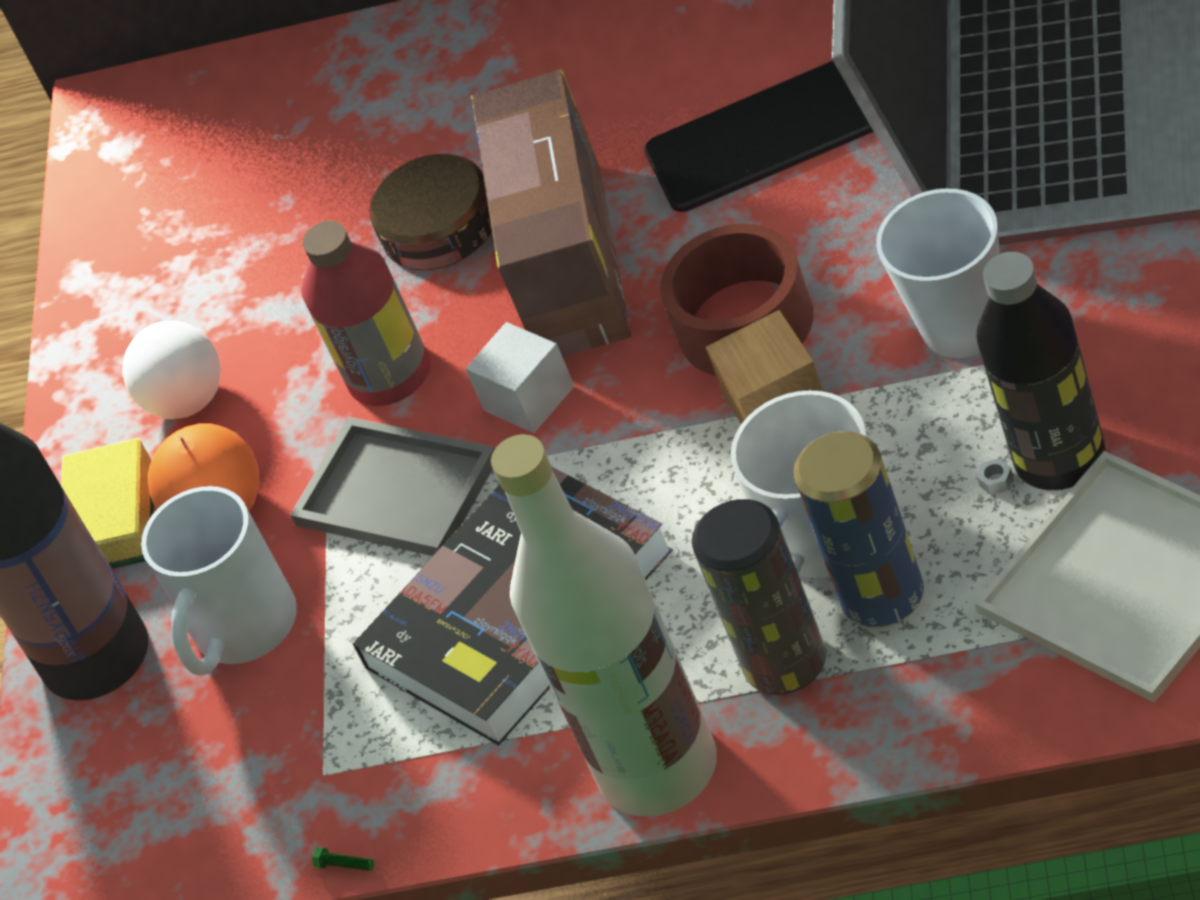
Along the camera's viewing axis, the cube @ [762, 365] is 2.38 meters out.
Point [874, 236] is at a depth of 2.50 meters.
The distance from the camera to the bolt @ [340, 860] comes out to 2.27 meters.
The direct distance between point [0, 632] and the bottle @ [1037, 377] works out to 1.45 meters.
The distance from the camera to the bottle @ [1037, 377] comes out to 2.24 meters.
